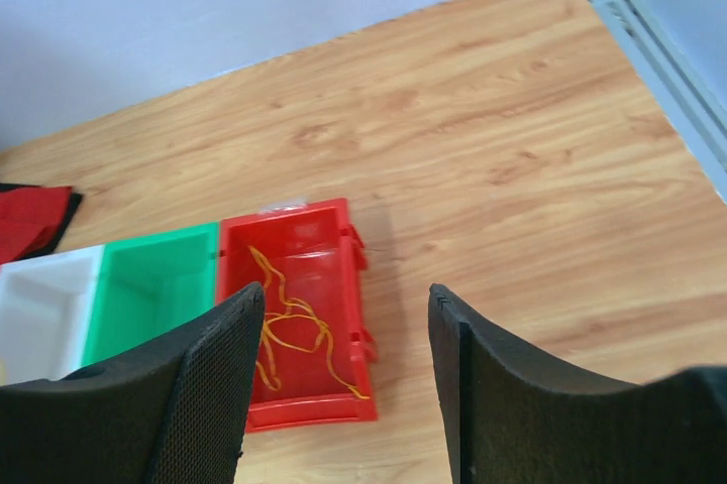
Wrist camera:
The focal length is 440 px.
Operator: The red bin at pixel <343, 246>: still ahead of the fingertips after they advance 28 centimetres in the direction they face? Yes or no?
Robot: No.
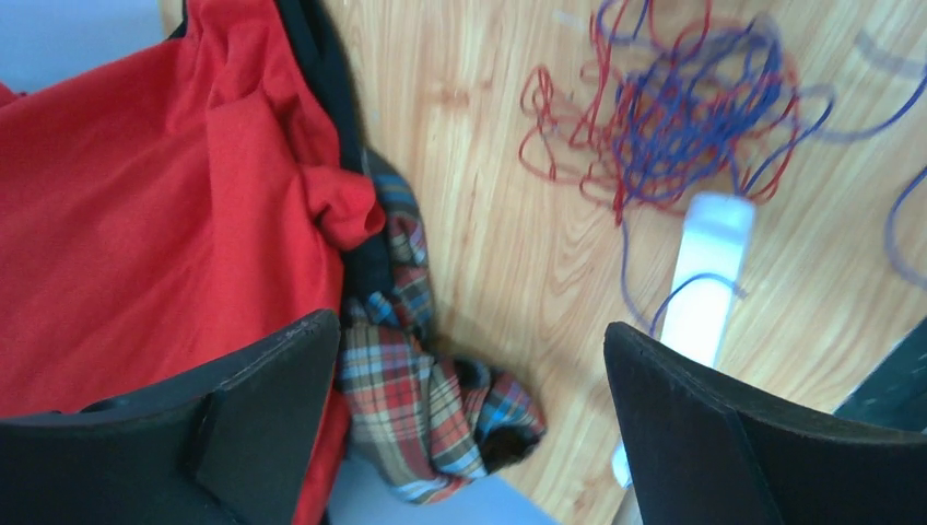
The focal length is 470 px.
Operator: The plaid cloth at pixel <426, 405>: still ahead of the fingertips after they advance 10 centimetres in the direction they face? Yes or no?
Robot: No.
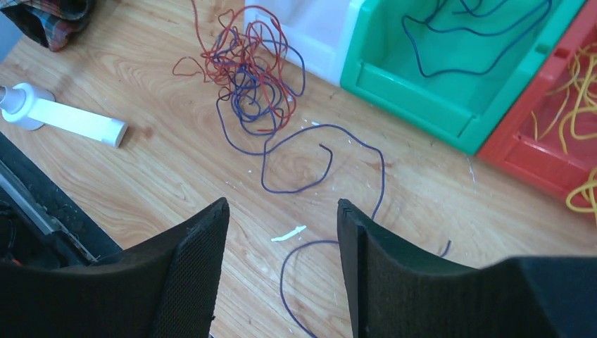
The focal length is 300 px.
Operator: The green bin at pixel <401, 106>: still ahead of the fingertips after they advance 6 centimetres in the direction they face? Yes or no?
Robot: Yes.
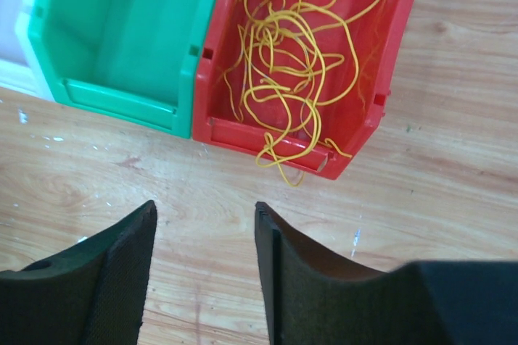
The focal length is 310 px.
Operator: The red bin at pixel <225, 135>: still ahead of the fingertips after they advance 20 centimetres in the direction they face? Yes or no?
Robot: No.
